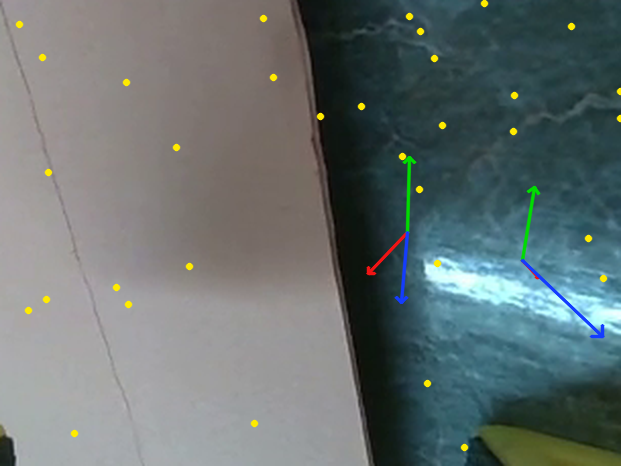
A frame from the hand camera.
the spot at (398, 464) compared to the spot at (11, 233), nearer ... The spot at (398, 464)
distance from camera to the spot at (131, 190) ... 11 cm
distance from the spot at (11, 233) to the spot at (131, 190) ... 4 cm
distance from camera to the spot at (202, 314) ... 11 cm
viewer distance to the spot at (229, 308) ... 11 cm
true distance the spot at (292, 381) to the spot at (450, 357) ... 2 cm
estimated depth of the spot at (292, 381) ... 11 cm
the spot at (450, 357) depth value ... 9 cm
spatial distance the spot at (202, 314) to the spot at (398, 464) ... 3 cm
